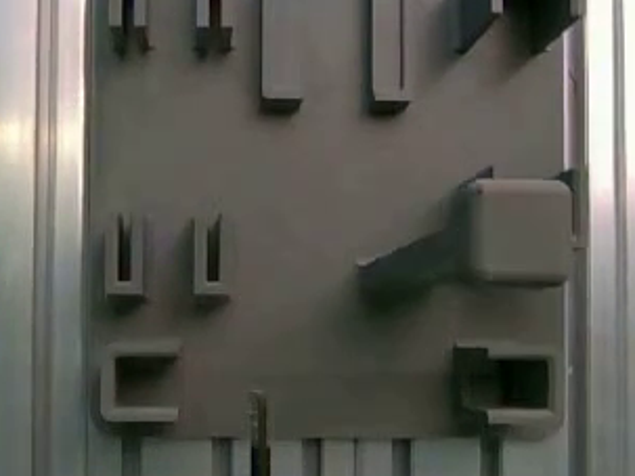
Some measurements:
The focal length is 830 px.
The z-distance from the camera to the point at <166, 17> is 37 cm.
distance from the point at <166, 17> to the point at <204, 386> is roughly 16 cm
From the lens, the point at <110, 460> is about 34 cm away.
